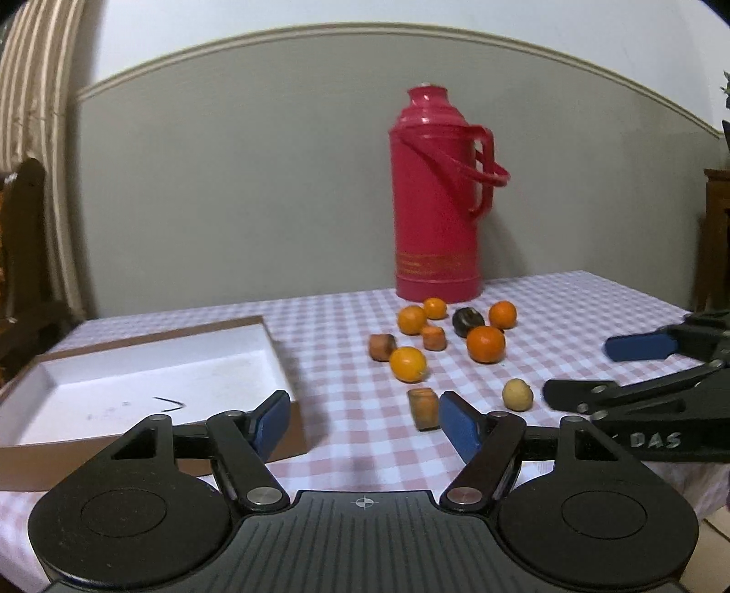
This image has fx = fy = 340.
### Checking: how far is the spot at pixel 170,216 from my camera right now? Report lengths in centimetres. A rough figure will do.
Around 59 cm

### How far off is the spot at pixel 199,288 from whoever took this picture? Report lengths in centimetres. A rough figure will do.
Around 64 cm

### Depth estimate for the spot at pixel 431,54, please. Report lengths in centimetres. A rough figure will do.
Around 54 cm

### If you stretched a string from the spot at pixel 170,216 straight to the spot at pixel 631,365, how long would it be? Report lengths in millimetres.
Around 792 mm

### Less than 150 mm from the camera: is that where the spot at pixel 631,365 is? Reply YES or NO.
NO

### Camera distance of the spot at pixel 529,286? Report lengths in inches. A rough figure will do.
Around 24 in

